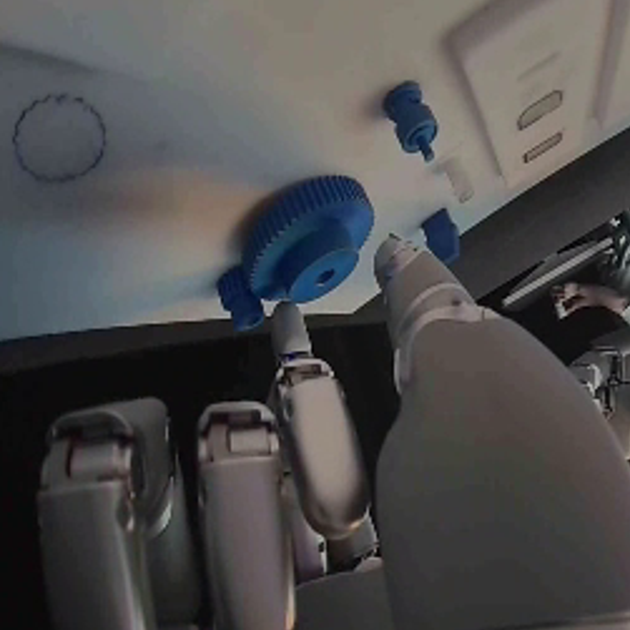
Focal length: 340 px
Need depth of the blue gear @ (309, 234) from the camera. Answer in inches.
Roughly 5.6 inches.
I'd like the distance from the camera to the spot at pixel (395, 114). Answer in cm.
It's 10.6 centimeters away.
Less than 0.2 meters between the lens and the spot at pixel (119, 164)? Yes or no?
yes
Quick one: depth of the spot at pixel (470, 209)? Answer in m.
Its depth is about 0.215 meters.
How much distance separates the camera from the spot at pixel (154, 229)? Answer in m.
Estimated at 0.115 meters.
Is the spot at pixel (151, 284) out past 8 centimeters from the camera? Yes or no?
yes
